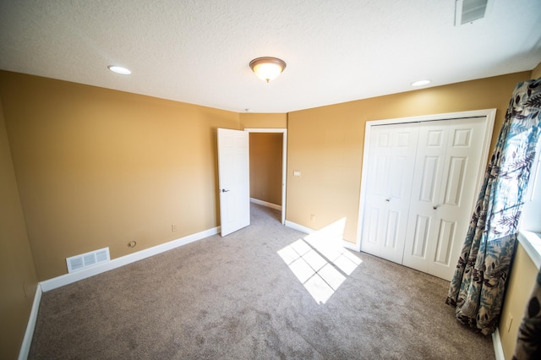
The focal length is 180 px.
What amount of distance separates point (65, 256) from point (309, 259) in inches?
127

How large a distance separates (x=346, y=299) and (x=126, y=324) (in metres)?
2.28

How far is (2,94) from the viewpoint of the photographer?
179 cm

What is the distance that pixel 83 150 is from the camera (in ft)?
7.30

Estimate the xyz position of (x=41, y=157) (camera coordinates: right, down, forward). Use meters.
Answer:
(-2.56, -0.25, 2.02)

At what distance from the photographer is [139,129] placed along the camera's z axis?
262 centimetres

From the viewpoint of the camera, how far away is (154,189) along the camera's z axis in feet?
9.34

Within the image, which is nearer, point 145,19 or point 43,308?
point 145,19

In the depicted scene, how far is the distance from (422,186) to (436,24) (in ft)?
6.27

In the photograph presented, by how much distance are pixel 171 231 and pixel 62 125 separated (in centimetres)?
196

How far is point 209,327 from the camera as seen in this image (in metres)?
1.72

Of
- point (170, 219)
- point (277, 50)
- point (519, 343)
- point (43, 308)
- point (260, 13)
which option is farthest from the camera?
point (170, 219)

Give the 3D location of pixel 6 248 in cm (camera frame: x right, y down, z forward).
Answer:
(-218, 56, 149)

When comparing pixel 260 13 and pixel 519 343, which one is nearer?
pixel 519 343

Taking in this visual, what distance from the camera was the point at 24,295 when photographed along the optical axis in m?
1.66

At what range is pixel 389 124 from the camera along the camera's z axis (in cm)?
256

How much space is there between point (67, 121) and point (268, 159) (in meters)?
4.08

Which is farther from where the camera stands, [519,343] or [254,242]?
[254,242]

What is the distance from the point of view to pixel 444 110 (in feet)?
7.12

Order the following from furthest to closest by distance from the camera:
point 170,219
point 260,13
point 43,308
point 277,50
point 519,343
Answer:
point 170,219 → point 43,308 → point 277,50 → point 260,13 → point 519,343

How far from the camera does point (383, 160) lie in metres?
2.67

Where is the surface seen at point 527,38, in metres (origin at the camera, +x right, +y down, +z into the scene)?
(1.82, -1.00, 1.27)

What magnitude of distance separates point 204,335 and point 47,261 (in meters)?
2.15
